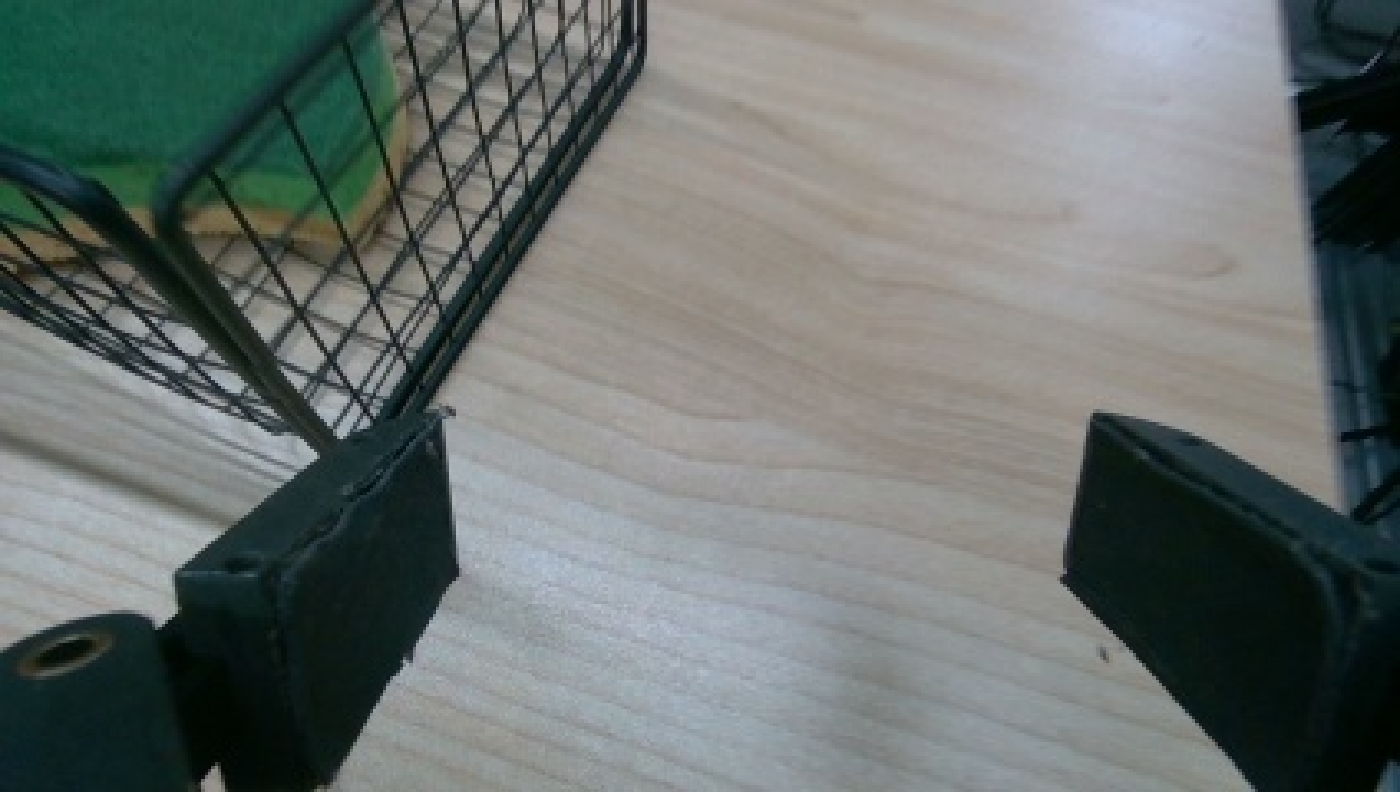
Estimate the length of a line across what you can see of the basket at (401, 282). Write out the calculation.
Real span ≈ 13.7 cm
Edges: (66, 339), (617, 108)
Apparent span = √((617 - 66)² + (339 - 108)²) = 597 px
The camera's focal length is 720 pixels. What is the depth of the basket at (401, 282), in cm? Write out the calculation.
Distance = focal length × real span / apparent span = 720 × 13.7 / 597 = 16.5 cm
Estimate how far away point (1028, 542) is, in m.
0.145
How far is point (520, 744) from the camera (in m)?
0.121
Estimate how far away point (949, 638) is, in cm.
13.4
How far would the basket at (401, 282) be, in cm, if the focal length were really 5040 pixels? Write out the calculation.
Distance = focal length × real span / apparent span = 5040 × 13.7 / 597 = 115.7 cm
